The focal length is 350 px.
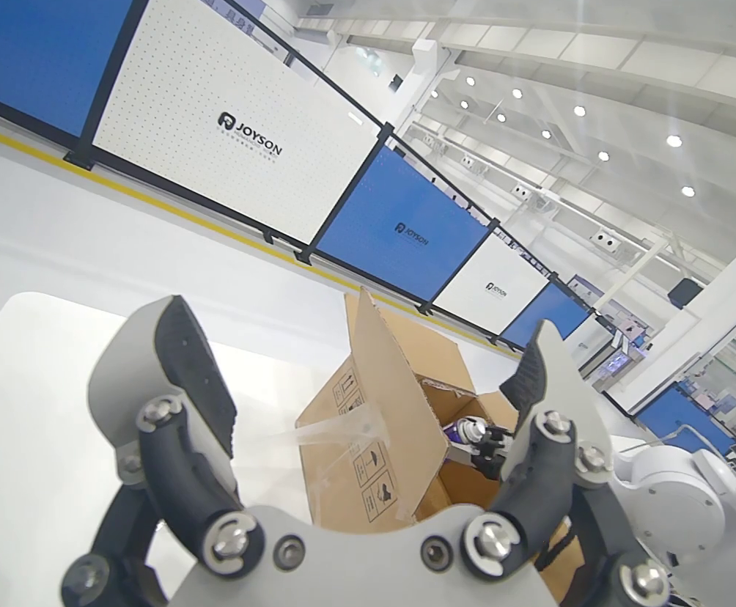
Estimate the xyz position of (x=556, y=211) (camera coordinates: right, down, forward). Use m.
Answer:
(4.681, -2.293, 8.692)

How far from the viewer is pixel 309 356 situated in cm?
185.1

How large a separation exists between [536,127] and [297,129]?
9.476 m

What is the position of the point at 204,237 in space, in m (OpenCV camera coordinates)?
(-1.005, -0.409, 2.121)

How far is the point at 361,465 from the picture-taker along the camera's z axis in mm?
400

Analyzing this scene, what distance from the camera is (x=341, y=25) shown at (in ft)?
31.655

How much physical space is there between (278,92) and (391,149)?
859 mm

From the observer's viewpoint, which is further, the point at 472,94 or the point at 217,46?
the point at 472,94

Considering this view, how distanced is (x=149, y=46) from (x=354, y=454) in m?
2.244

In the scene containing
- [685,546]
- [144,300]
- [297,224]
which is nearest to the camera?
[685,546]

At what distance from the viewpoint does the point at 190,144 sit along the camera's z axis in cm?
203.1

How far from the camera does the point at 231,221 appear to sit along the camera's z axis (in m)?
2.540

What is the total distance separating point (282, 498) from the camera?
0.443m

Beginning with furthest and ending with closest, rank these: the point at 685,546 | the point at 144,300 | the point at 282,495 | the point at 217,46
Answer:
1. the point at 217,46
2. the point at 144,300
3. the point at 282,495
4. the point at 685,546

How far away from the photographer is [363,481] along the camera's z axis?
39.1 cm

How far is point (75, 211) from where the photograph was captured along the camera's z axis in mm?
1553

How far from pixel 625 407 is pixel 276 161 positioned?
22.299 ft

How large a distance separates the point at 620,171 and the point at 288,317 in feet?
31.932

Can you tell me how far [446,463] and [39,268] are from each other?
1.499m

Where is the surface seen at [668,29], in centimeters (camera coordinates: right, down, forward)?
(578.8, -529.6, 617.2)

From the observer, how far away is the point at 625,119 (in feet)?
25.249

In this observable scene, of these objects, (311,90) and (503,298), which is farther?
(503,298)

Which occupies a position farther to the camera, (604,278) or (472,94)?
(472,94)
